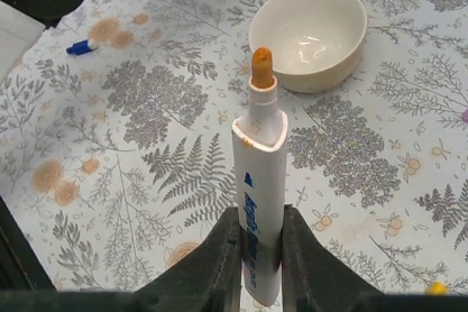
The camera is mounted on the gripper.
(1) What's the horizontal offset of the white bowl @ [313, 25] from the tool tip in this view? (Unit: centimetres)
Solution: Right by 4.9 centimeters.
(2) How far ahead of your fingertips is the white bowl @ [313, 25], counting only the way the gripper faces? (Unit: centimetres)
Solution: About 33.5 centimeters.
